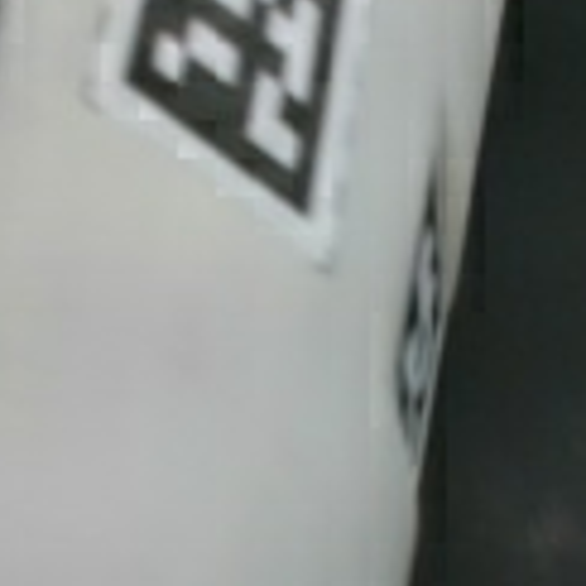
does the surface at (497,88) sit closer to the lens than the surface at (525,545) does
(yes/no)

no

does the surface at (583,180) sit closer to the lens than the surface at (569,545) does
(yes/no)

no

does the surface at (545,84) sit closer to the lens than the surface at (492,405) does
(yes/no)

no

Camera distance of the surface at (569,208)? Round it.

about 17 centimeters

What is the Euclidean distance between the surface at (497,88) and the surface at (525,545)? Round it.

about 8 centimeters

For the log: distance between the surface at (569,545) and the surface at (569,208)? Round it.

about 5 centimeters

